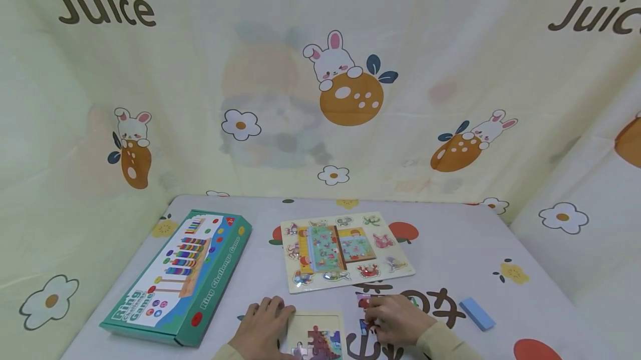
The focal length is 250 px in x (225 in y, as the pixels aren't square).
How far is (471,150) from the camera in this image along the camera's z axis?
0.649 m

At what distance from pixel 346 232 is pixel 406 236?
0.168 meters

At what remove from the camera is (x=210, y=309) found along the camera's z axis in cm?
48.6

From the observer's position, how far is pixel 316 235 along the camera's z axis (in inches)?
25.87

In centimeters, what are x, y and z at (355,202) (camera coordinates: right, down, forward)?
(14.6, 7.8, 78.6)

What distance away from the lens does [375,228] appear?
2.263 feet

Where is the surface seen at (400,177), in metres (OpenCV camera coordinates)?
(0.260, -0.008, 0.711)

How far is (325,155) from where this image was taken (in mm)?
652

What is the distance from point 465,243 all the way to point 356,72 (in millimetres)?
576

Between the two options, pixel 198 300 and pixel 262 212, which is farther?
pixel 262 212

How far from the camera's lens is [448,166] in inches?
27.00

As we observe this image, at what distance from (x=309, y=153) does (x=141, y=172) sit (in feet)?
1.394

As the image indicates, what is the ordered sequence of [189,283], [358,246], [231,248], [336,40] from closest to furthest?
[336,40] → [189,283] → [231,248] → [358,246]

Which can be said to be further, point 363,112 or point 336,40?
point 363,112

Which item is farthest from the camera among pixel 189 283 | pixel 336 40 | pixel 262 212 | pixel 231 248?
pixel 262 212

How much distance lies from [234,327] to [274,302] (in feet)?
0.308

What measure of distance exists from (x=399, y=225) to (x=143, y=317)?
0.628m

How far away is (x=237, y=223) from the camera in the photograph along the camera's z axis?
0.631 metres

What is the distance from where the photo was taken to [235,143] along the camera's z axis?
0.619 meters

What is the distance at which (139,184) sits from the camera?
1.925 ft

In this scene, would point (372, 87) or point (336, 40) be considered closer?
point (336, 40)

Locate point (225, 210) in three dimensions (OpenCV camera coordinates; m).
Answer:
(-0.255, 0.101, 0.743)

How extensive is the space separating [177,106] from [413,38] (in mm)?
502
